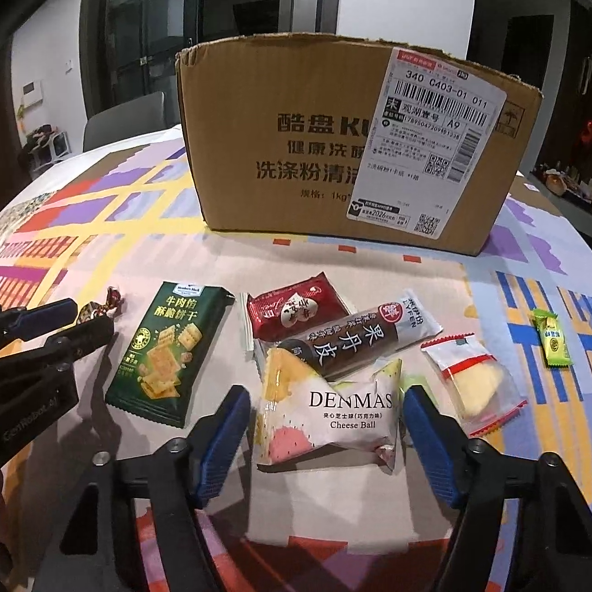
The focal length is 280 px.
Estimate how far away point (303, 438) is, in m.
0.10
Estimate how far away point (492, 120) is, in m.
0.12
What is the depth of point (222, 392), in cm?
13.2
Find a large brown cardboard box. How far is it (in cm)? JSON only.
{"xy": [257, 99], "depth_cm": 12.8}
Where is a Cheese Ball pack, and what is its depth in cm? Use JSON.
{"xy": [303, 414], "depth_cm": 10.5}
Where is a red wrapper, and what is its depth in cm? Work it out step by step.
Position in the image: (280, 313)
Endpoints: (251, 323), (337, 294)
Span in pixels = √((337 − 251)² + (323 − 294)²) = 91 px
True span ≈ 5.0 cm
Depth = focal length × true span ÷ span in pixels = 280 × 5.0 ÷ 91 = 15.4 cm
